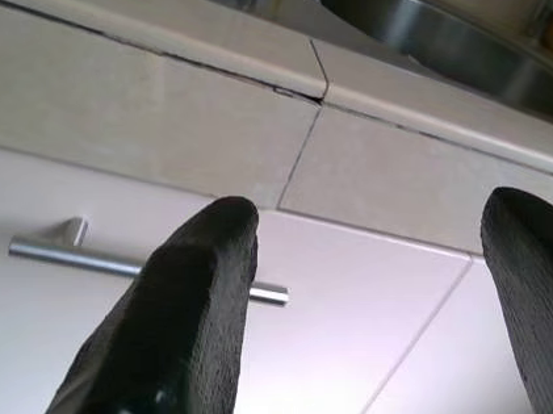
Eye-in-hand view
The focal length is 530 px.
Input: Depth to the point at (368, 253), please. Measure in cm.
Output: I'd say 33.5 cm.
Input: Which one is more in the foreground, the point at (50, 235) or the point at (544, 243)?
Output: The nearer one is the point at (544, 243).
Input: Tell me the distance between the point at (459, 143) and the point at (402, 171). Measure in cm.
Output: Just about 3.5 cm.
Input: How distant is the point at (50, 235) from the point at (544, 243)? Measure in cm.
Output: Roughly 28.5 cm in a straight line.
Input: How much distance separates the camera from the point at (230, 80)? Measure in cm.
Output: The depth is 25.1 cm.
Input: Next: the point at (202, 67) or the point at (459, 143), which is closer to the camera?
Output: The point at (202, 67), it seems.
